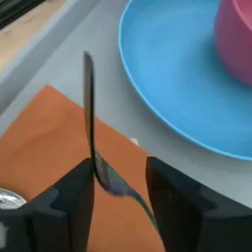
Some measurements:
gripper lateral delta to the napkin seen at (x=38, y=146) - left by 7.3 centimetres
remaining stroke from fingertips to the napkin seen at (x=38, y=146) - 10.6 centimetres
